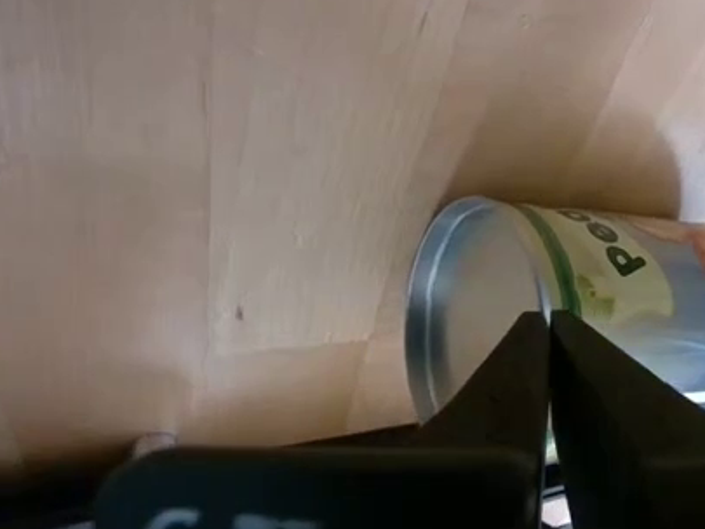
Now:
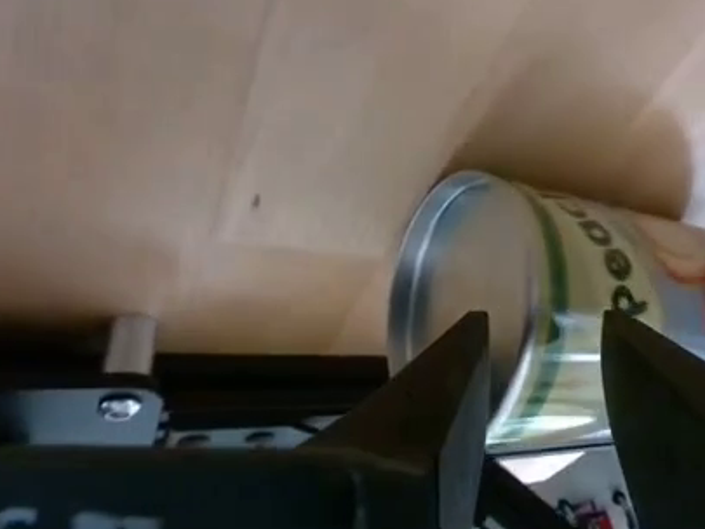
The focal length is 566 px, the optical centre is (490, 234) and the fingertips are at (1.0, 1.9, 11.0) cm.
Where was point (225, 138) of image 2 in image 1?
[195, 260]
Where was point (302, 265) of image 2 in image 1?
[296, 359]
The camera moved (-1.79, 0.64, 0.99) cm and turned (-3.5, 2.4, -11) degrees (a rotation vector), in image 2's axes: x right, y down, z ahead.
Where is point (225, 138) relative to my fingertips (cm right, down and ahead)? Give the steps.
Same point in image 1: (195, 260)
Lens distortion: small
With the camera's turn undone = (195, 260) rotated by (3.5, -2.4, 11) degrees = (167, 165)
Shift in x = 167 − 225 = -58 px
Pixels from centre = 167 − 490 = -323 px
Depth = (focal length × move right − pixels from centre × move ahead) ÷ shift = (566 × (-1.79) − (-323) × 0.99) ÷ (-58) = (-1013.14 − (-319.77)) ÷ (-58) = -693.37 ÷ (-58) = 12.0 cm
Right of the camera = (x − centre x) × depth ÷ focal length = (225 − 490) × 12.0 ÷ 566 = -5.6 cm
Down from the camera = (y − centre y) × depth ÷ focal length = (138 − 234) × 12.0 ÷ 566 = -2.0 cm
Offset = (right, down, depth) − fingertips = (-5.6, -2.0, 12.0) − (1.0, 1.9, 11.0) = (-6.6, -3.9, 1.0) cm
Would closing now pinch that exact spot? no
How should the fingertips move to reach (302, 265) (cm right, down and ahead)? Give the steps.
Same point in image 1: (296, 359)
Lens distortion: small
With the camera's turn undone = (296, 359) rotated by (3.5, -2.4, 11) degrees = (254, 283)
Shift in x = 254 − 302 = -48 px
Pixels from centre = 254 − 490 = -236 px
Depth = (focal length × move right − pixels from centre × move ahead) ÷ shift = (566 × (-1.79) − (-236) × 0.99) ÷ (-48) = (-1013.14 − (-233.64)) ÷ (-48) = -779.5 ÷ (-48) = 16.2 cm
Right of the camera = (x − centre x) × depth ÷ focal length = (302 − 490) × 16.2 ÷ 566 = -5.4 cm
Down from the camera = (y − centre y) × depth ÷ focal length = (265 − 234) × 16.2 ÷ 566 = 0.9 cm
Offset = (right, down, depth) − fingertips = (-5.4, 0.9, 16.2) − (1.0, 1.9, 11.0) = (-6.4, -1.0, 5.2) cm
Would closing now pinch that exact spot? no
